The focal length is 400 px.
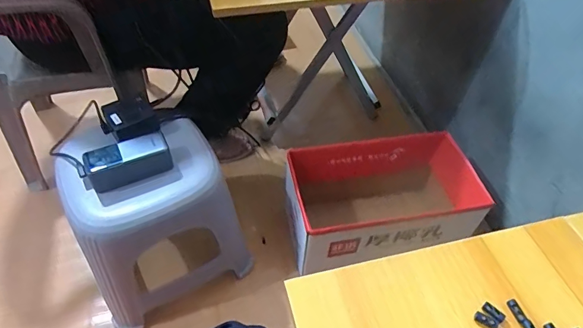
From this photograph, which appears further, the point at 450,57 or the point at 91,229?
the point at 450,57

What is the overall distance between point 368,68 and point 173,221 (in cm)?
97.8

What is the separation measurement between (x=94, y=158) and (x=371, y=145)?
0.546 metres

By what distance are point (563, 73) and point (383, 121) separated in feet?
2.271

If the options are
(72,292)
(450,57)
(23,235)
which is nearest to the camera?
(72,292)

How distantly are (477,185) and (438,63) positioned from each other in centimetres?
44.2

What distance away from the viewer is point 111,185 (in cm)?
63.7

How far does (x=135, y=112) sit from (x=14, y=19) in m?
0.232

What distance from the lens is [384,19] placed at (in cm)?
128.5

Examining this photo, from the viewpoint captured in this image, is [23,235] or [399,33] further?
[399,33]

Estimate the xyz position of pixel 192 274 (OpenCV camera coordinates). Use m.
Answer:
(-0.189, 0.211, 0.767)

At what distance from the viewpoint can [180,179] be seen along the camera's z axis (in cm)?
66.0

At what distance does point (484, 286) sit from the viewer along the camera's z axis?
356 millimetres

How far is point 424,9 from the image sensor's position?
109.2 cm

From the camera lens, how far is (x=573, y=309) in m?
0.341

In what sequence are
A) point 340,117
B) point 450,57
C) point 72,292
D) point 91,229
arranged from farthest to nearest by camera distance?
point 340,117 → point 450,57 → point 72,292 → point 91,229

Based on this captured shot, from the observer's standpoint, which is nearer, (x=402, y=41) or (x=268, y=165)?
(x=268, y=165)

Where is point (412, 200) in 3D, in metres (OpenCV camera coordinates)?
(0.291, 0.088, 0.971)

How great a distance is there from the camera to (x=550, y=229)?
0.396 m

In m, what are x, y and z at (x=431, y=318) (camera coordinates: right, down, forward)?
(0.118, 0.129, 0.338)

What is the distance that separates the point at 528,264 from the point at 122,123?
596mm

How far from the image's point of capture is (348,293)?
0.346 m

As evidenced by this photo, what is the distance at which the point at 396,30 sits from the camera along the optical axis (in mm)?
1253
